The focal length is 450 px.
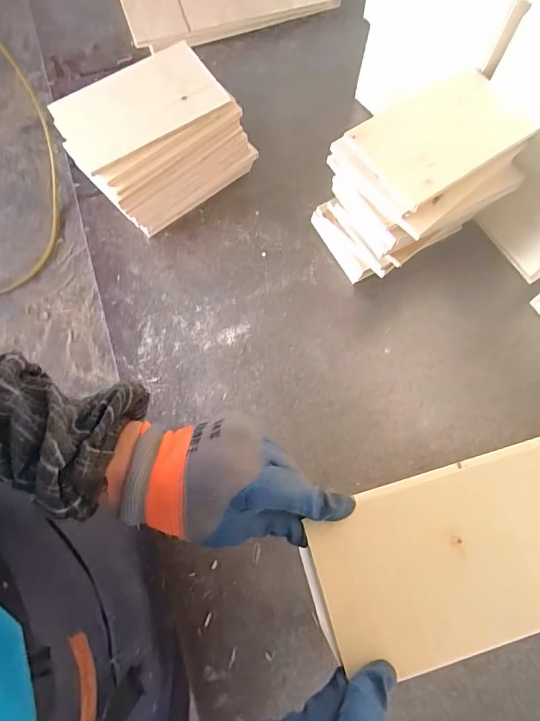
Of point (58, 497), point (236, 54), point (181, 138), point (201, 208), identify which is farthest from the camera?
point (236, 54)

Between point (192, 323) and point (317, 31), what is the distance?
1.962 feet

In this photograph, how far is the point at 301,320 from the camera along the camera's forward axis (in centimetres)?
60.4

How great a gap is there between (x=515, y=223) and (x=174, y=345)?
48.0 centimetres

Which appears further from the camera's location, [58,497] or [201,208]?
[201,208]

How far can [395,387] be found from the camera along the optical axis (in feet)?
1.877

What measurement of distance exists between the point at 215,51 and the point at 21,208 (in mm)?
1070

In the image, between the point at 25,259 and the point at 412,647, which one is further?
the point at 25,259

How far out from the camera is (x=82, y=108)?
0.526m

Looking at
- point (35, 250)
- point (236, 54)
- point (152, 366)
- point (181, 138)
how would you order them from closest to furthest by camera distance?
1. point (181, 138)
2. point (152, 366)
3. point (236, 54)
4. point (35, 250)

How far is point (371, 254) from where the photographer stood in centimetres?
55.4

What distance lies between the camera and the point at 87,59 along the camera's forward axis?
0.746 m

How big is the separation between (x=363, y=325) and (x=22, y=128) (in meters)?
1.753

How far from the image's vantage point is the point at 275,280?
24.52 inches

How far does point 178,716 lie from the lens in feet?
2.153

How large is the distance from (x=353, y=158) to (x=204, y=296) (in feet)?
0.841

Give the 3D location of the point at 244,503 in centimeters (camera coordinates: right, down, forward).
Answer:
(-1.7, 9.4, 30.1)

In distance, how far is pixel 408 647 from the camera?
30.8 cm

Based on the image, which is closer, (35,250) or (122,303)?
(122,303)

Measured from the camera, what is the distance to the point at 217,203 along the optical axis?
66.6cm

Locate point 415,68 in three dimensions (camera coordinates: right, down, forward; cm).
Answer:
(22.5, -45.0, 69.1)

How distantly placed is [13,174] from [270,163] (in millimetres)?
1312

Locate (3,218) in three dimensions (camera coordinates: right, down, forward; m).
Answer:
(-0.902, -0.480, 1.540)
